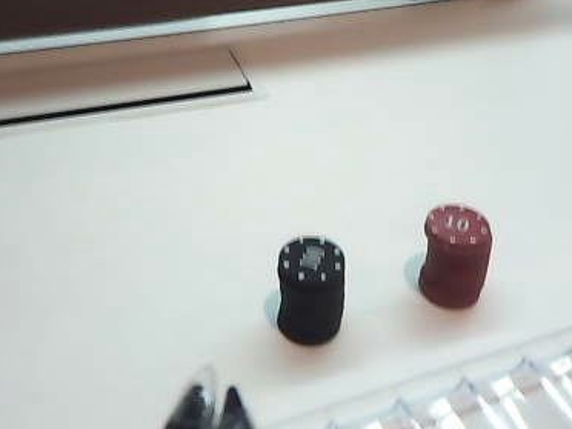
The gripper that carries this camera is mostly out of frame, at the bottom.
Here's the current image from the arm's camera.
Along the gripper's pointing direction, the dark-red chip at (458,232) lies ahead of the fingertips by 279 mm.
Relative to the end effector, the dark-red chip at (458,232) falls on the right.
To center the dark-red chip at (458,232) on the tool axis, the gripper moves 116 mm to the right and 178 mm down.
